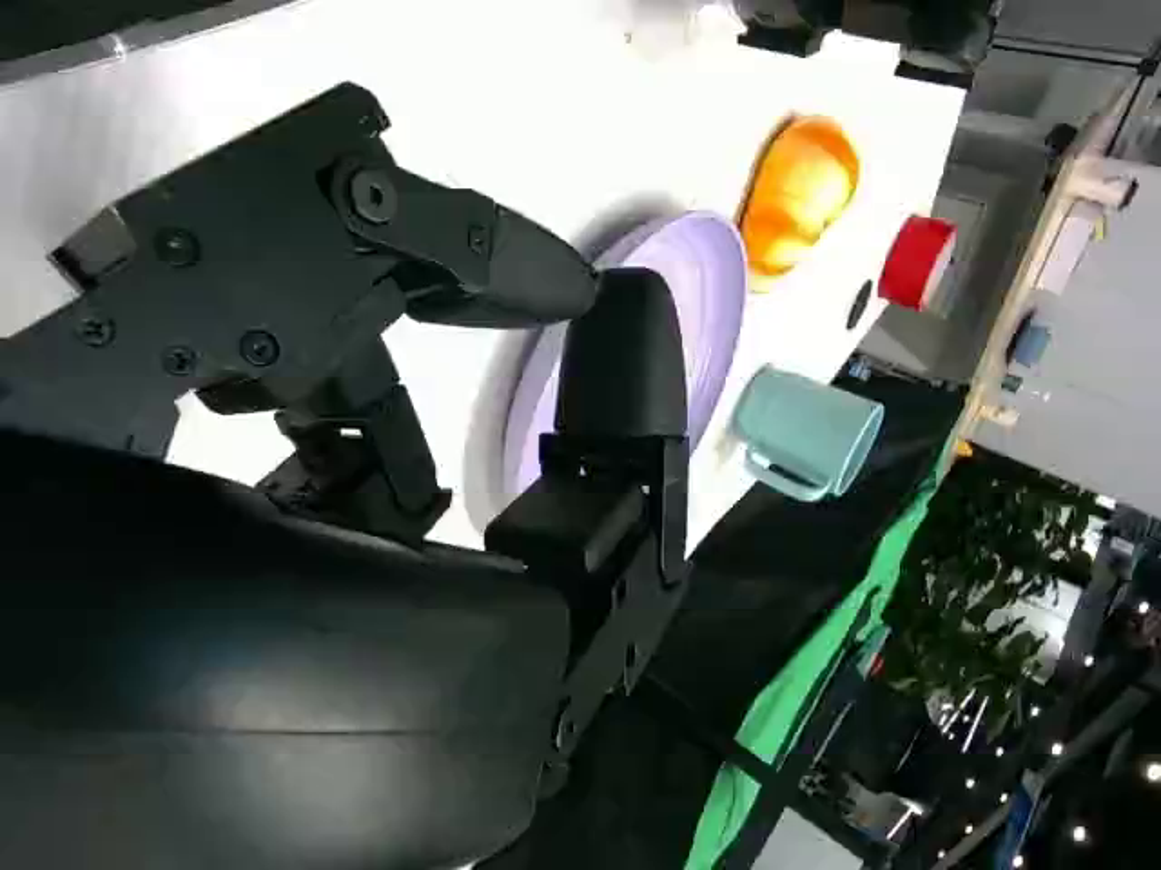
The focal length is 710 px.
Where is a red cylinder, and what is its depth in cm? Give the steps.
Pixel: (920, 263)
Opposite edges: (896, 304), (937, 217)
Apparent span = √((937 - 896)² + (304 - 217)²) = 96 px
Actual span ≈ 10.0 cm
Distance from the camera = focal length × actual span / apparent span = 710 × 10.0 / 96 = 74.0 cm
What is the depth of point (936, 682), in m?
4.067
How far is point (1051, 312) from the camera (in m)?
2.250
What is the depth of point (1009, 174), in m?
1.976
